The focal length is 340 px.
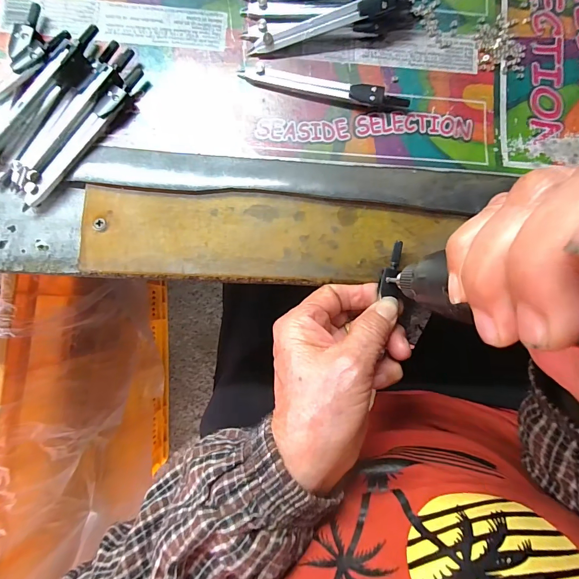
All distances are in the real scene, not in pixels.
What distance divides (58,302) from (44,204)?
232mm

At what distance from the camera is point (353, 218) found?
0.225 metres

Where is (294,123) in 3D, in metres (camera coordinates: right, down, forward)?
(0.004, -0.114, 0.227)

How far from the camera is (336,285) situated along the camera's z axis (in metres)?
0.220

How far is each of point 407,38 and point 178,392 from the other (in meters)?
0.837

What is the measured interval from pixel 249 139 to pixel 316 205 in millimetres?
64

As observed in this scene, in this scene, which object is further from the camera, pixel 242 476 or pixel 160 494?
pixel 160 494

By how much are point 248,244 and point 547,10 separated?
276mm

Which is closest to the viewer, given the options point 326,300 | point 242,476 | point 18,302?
point 242,476

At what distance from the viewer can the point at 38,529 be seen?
37.7cm

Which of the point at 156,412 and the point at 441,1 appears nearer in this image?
the point at 441,1

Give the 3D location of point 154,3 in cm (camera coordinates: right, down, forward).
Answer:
(-9.4, -20.0, 23.1)

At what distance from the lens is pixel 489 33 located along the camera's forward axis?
0.760ft

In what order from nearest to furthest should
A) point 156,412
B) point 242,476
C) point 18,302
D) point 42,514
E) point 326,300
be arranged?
point 242,476 < point 326,300 < point 18,302 < point 42,514 < point 156,412

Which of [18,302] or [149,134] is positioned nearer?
[149,134]

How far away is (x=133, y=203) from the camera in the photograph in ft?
0.725

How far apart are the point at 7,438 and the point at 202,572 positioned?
28.8cm

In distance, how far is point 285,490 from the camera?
164 millimetres

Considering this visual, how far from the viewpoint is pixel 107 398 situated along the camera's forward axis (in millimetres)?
517

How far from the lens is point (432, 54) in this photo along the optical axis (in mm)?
231

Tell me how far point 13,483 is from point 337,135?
44.3cm

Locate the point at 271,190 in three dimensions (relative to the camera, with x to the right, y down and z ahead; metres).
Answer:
(-0.012, -0.066, 0.221)

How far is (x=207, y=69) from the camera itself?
0.753 feet
